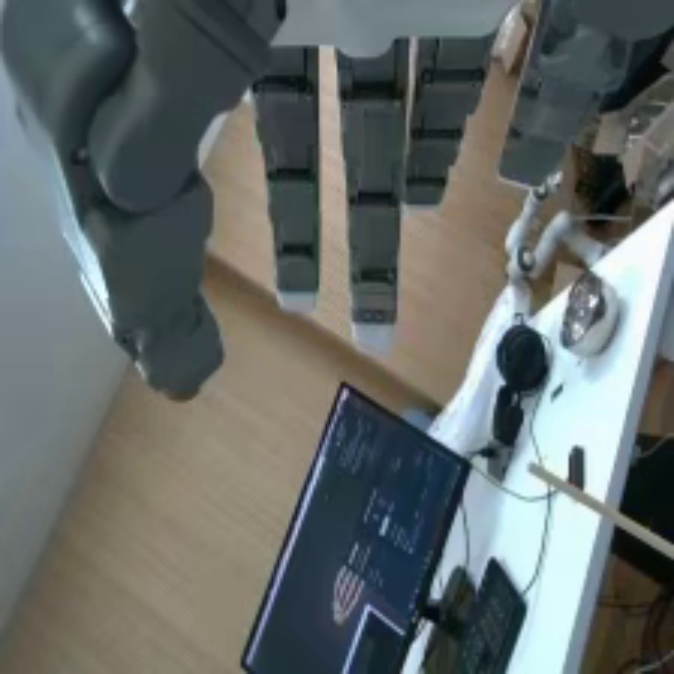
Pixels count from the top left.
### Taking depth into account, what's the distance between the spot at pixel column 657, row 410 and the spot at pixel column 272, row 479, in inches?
77.3 in

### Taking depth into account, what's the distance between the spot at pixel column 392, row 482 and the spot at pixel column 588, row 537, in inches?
16.9 in

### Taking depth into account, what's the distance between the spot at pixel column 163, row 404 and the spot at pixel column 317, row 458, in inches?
78.3 in

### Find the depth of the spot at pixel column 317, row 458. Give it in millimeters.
967 mm

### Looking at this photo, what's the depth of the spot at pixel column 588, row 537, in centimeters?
56.2 cm

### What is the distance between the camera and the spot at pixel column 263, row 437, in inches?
101.8 in

